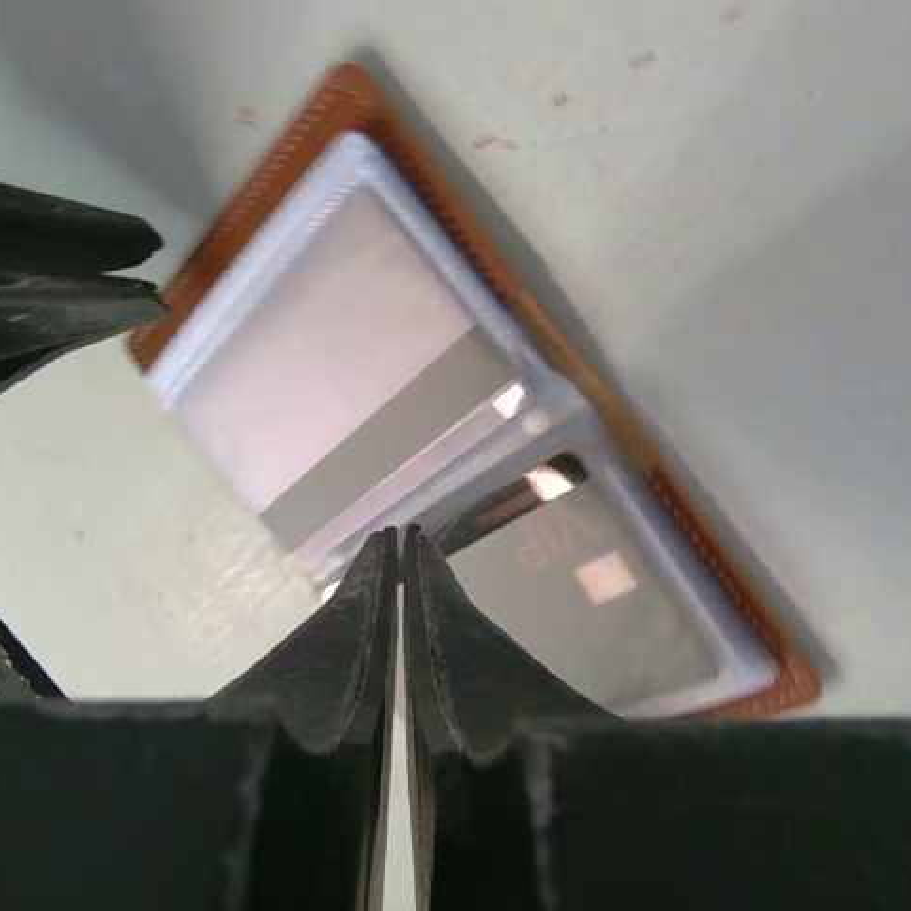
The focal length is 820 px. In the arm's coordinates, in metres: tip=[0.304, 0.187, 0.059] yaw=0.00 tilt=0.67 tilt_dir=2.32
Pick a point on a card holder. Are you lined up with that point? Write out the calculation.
Card holder: pixel (486, 418)
Spot straight below the gripper: (469, 482)
Error right in the image ≈ 0.003 m
Error up in the image ≈ 0.015 m
Image right, in the arm's axes = (cos(yaw), sin(yaw)) = (cos(0.00), sin(0.00)) = (1.000, 0.000)
Image up, in the arm's axes = (-sin(yaw), cos(yaw)) = (0.000, 1.000)
Move = error right · image right + error up · image up = 0.003 · (1.000, 0.000) + 0.015 · (0.000, 1.000) = (0.003, 0.015) m
Goal = tip + move = (0.304, 0.187) + (0.003, 0.015) = (0.307, 0.202) m
Length of the move = √(0.003² + 0.015²) = 0.015 m
Lined up (within 0.02 m)? 0.015 < 0.02, so yes
